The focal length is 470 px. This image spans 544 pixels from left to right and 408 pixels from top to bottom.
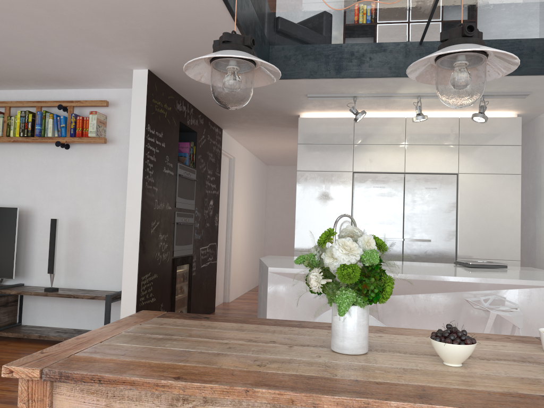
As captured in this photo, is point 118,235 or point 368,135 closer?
point 118,235

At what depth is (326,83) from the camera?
170 inches

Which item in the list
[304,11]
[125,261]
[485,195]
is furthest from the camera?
[485,195]

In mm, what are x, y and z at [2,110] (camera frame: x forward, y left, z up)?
(4944, 2829, 984)

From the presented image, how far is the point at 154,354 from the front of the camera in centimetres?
153

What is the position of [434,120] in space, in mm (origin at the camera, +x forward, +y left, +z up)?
(5180, -1784, 920)

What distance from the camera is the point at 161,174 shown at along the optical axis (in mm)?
4469

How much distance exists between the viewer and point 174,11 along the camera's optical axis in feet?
9.79

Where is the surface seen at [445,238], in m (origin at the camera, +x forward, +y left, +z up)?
(5.10, -1.88, -0.38)

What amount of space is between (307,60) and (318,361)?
323cm

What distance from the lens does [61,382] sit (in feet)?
4.35

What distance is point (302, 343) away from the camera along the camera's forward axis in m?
1.74

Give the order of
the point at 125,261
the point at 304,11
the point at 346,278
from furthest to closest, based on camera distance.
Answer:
the point at 125,261, the point at 304,11, the point at 346,278

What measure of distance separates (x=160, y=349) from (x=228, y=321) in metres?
0.55

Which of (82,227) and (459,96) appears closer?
(459,96)

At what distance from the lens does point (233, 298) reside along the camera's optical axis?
7.47 metres

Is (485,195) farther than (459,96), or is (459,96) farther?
(485,195)

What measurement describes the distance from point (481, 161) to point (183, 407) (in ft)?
15.2

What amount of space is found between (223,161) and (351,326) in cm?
558

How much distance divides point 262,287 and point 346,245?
2183 millimetres

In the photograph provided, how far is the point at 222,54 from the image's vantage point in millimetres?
1632

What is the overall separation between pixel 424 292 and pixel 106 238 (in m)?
3.05

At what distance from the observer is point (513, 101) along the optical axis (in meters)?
4.70
